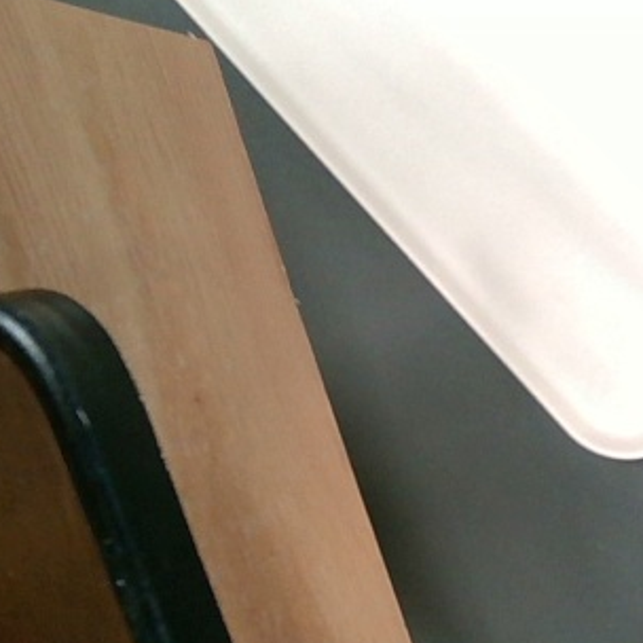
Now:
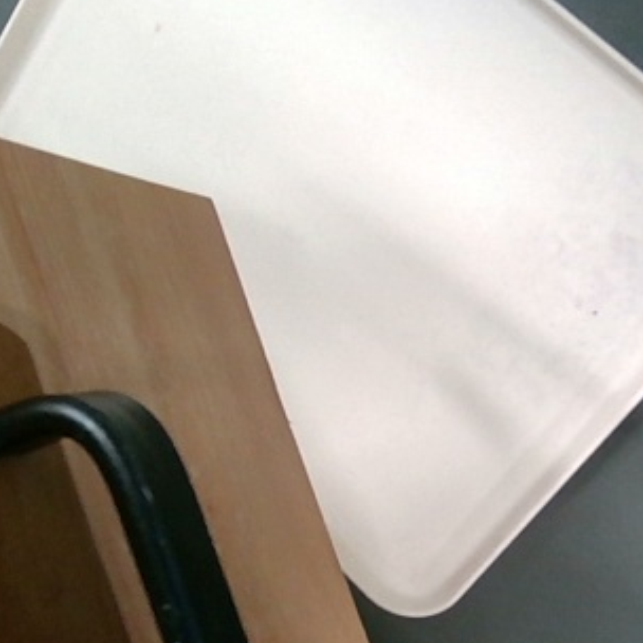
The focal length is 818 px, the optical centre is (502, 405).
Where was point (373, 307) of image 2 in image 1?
[605, 107]
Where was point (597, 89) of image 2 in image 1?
out of view
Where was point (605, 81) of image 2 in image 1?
out of view
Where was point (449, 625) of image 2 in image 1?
out of view
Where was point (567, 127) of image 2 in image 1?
out of view
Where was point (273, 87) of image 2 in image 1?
out of view
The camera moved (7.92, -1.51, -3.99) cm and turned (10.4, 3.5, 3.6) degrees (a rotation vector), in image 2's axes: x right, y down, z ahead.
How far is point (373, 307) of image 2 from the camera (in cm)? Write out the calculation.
Match in image 1: (605, 107)
Lens distortion: small
Without the rotation = (605, 107) rotated by (-10.4, -3.5, -3.6) degrees = (537, 263)
Parallax in x = 537 - 373 = 164 px
Pixels from centre = 537 - 502 = 35 px
Depth = (focal length * move right - pixels from centre * move ahead) / parallax = (818 * 7.92 - 35 * (-3.99)) / 164 = (6478.56 - (-139.65)) / 164 = 6618.21 / 164 = 40.4 cm
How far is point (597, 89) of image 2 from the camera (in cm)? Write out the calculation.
Match in image 1: out of view, so can't triangulate
Depth by eye ~ 36.0 cm
